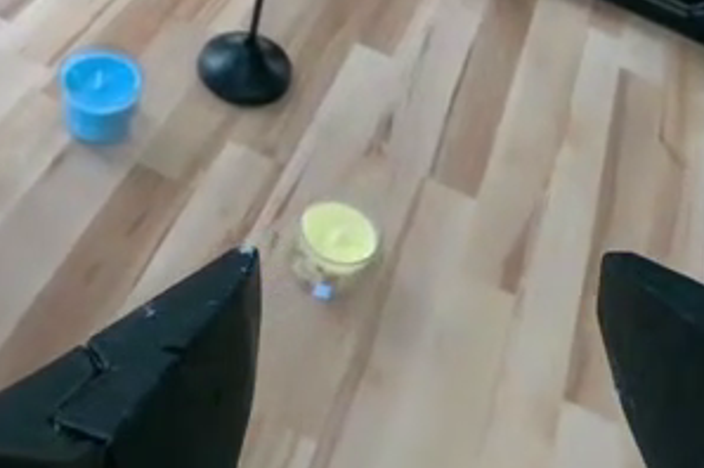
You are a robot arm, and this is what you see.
Facing the same way as the lens, would the black candle stick holder at (242, 60) be off to your right or left? left
Drag the cup horizontally toward the nearest side edge of the frame. Which of its sides is at the front, right or left? left
Placing a thin print of this photo face up on a lightbox and looking down, which side would the cup appear on: right or left? left
